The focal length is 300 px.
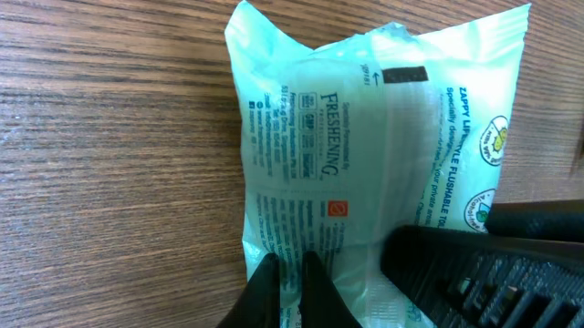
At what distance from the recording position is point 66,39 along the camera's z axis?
0.070 meters

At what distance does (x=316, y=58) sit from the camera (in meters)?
0.076

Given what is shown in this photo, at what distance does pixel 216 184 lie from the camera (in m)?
0.093

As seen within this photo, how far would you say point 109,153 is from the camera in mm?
78

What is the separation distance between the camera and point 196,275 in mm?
96

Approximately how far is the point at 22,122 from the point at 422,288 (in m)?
0.110

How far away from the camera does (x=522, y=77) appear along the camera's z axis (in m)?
0.155

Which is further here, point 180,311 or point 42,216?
point 180,311

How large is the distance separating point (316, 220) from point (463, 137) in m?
0.045

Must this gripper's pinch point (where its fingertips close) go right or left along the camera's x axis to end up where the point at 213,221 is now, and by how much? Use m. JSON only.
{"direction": "left", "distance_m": 0.025}

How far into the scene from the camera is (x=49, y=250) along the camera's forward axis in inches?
3.01

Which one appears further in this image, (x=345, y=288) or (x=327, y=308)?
(x=345, y=288)

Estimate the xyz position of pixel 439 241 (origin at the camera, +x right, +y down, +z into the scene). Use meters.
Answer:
(0.038, 0.020, 0.077)

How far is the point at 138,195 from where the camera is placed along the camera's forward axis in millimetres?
83

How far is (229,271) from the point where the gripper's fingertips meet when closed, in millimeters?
21

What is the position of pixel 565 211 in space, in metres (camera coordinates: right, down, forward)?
(0.080, 0.014, 0.086)

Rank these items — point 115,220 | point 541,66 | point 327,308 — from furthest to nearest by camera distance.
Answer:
point 541,66, point 115,220, point 327,308

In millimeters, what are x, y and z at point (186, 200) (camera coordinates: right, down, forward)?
(-32, 11, 90)

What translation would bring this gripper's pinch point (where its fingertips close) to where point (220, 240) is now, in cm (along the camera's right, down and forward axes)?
(-2.3, -0.9, 0.2)

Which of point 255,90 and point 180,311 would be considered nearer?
point 255,90

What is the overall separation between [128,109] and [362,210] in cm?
6.9

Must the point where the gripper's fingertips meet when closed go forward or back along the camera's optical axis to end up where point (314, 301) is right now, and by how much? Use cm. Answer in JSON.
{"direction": "back", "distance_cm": 3.1}

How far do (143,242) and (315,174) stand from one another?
5.4 cm

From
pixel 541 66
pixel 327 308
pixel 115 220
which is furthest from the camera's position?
pixel 541 66

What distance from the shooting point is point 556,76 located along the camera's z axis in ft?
0.556
